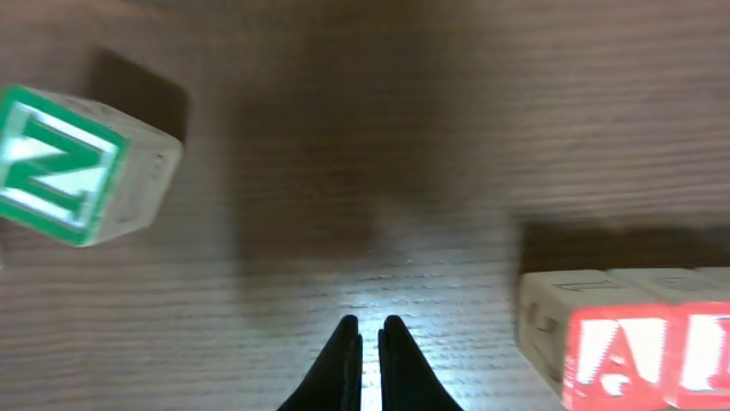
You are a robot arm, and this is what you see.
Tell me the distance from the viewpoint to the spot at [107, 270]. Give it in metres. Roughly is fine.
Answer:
0.12 m, roughly.
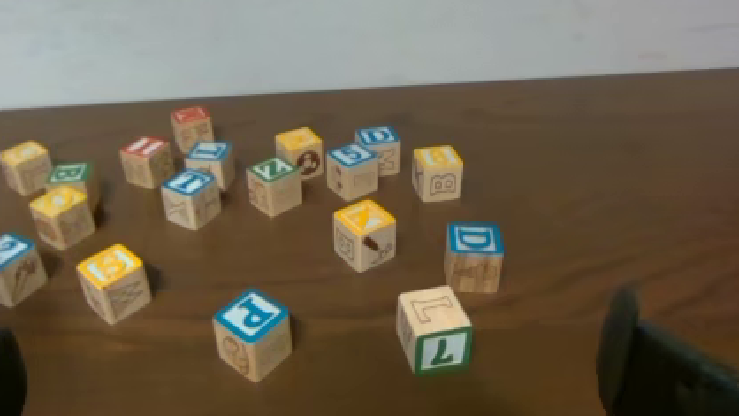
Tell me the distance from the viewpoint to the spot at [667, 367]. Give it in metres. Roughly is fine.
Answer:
0.09 m, roughly.
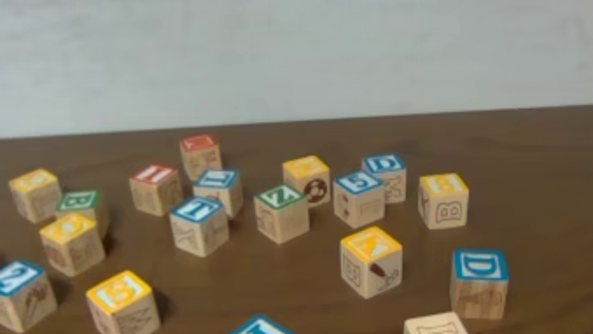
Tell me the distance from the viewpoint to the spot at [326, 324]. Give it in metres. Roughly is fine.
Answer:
0.35 m, roughly.
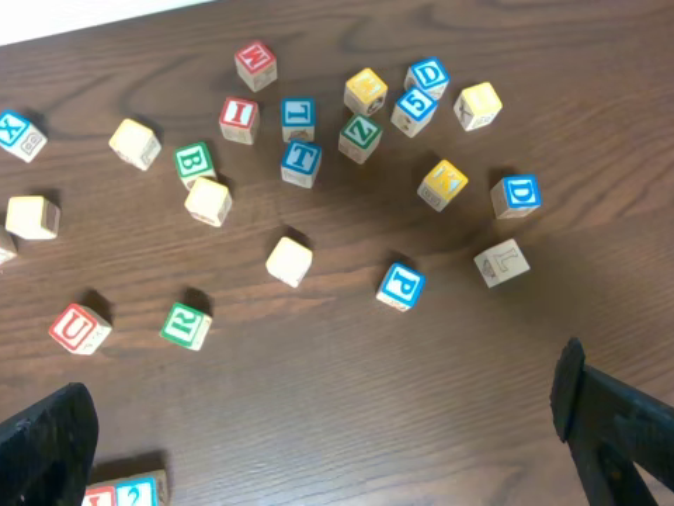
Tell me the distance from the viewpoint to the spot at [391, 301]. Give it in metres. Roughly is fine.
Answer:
0.40 m, roughly.
